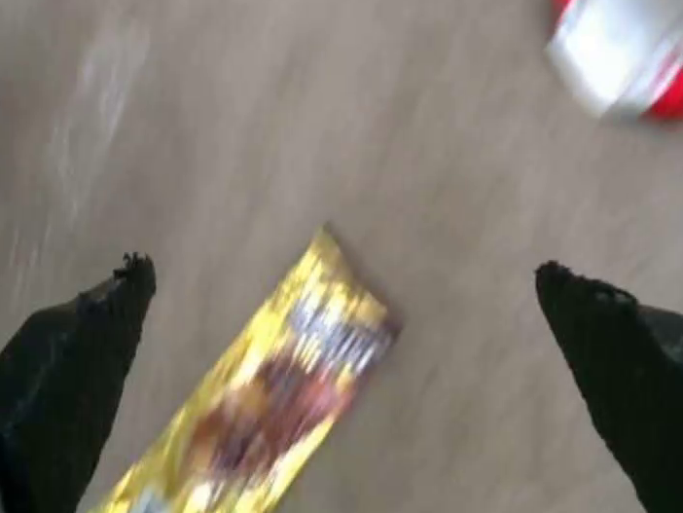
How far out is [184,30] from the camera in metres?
0.386

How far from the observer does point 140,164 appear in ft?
1.113

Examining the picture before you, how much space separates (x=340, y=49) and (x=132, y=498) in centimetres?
29.9

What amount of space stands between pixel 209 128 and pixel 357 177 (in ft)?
0.382

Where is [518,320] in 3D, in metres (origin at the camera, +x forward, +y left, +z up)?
(0.340, -0.123, -0.034)

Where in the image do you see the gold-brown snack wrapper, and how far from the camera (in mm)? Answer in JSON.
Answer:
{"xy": [241, 425], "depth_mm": 281}

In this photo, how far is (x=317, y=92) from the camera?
1.259 ft

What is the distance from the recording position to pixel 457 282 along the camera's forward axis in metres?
0.343

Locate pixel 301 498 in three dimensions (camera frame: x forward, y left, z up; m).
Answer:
(0.279, 0.025, -0.109)

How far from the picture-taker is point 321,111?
14.87 inches

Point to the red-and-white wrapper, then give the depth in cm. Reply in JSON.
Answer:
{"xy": [630, 28], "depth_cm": 41.4}

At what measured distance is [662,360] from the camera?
3.41 inches

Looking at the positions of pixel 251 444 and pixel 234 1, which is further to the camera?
pixel 234 1

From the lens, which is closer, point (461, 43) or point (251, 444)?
point (251, 444)

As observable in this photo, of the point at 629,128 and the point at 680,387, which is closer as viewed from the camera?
the point at 680,387

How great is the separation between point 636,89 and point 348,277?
0.283 m

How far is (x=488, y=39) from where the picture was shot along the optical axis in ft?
1.411

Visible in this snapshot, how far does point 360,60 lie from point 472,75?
9.6 centimetres

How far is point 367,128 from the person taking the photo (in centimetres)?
37.9
